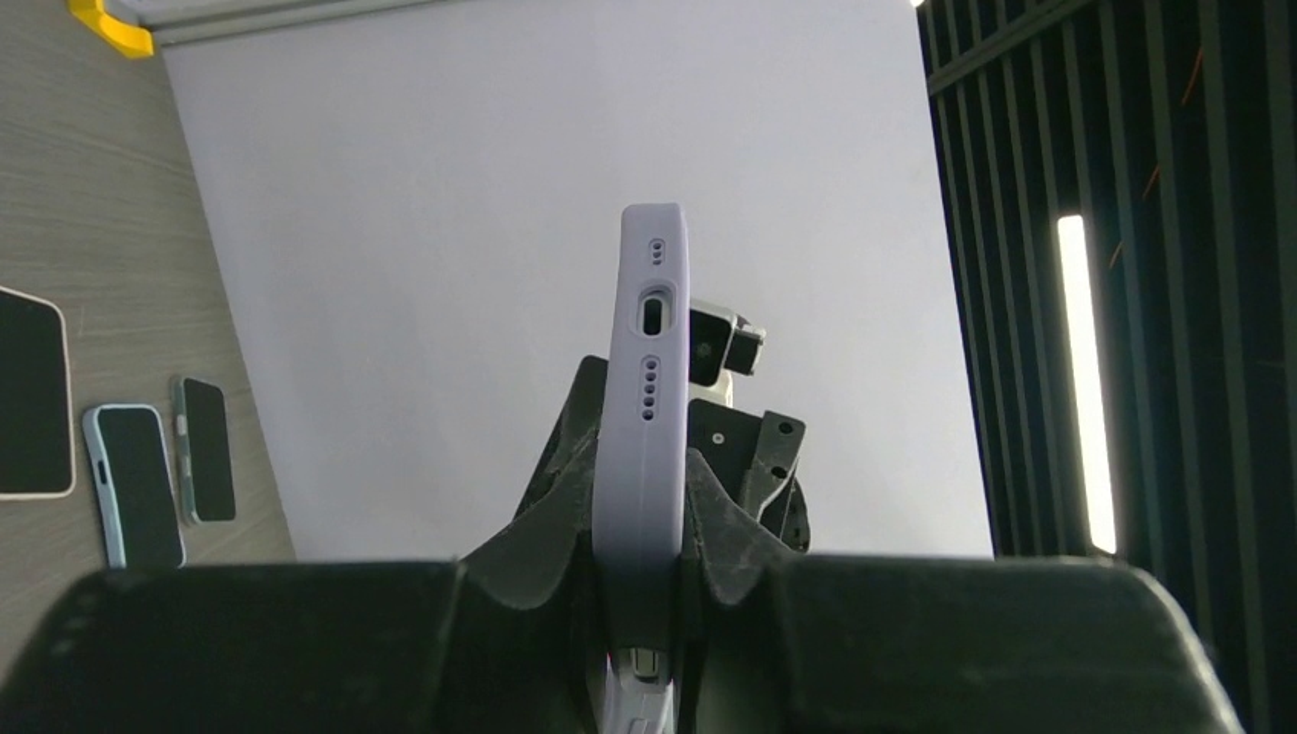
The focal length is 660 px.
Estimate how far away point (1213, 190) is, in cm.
167.8
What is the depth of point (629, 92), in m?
0.834
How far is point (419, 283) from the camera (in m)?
0.836
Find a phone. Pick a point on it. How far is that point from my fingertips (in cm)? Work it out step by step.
Where the fingertips would meet: at (634, 450), depth ≈ 14.9 cm
Phone: at (123, 427), depth ≈ 55.6 cm
Ahead = object depth - fingertip depth = 55.6 - 14.9 = 40.7 cm
Right of the fingertips ≈ -44.4 cm
Down from the fingertips ≈ 3.1 cm
Straight-line distance = sqrt(ahead^2 + right^2 + down^2) = sqrt(40.7^2 + (-44.4)^2 + 3.1^2) = 60.3 cm
